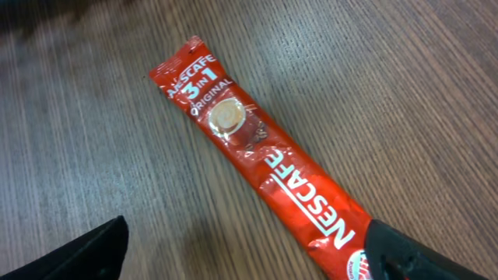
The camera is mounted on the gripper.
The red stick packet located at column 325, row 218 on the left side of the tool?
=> No
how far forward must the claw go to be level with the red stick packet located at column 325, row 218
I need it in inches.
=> 0.4 in
